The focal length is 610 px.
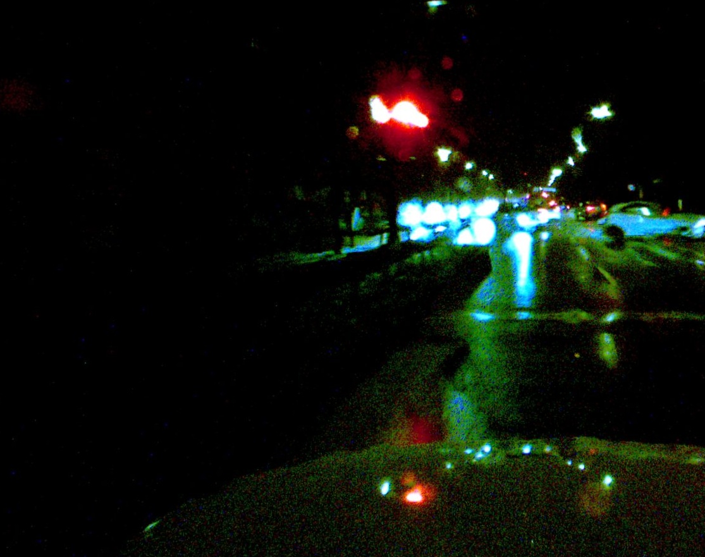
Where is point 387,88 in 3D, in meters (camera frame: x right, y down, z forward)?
(0.67, -3.73, 12.21)

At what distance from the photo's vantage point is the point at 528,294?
1008 centimetres

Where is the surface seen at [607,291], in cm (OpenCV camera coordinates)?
(438, 30, 1008)

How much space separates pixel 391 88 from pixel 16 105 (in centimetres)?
874

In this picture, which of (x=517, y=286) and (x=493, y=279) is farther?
(x=493, y=279)

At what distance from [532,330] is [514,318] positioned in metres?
0.87

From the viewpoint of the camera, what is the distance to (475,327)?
771 centimetres

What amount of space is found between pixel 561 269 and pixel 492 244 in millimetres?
8628

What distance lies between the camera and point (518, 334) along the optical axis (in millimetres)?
7219

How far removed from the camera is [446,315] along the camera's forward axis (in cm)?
881

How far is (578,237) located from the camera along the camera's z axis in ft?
80.8

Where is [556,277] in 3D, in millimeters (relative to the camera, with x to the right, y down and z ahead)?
(4232, 47, 12443)

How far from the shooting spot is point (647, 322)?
7.34 m

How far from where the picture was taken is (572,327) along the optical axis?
288 inches

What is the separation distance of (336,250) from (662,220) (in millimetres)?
11979

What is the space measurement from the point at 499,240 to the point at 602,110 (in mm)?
38498

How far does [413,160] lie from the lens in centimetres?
1217

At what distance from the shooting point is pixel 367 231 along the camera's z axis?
68.1ft

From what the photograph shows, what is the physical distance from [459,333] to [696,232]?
1725cm
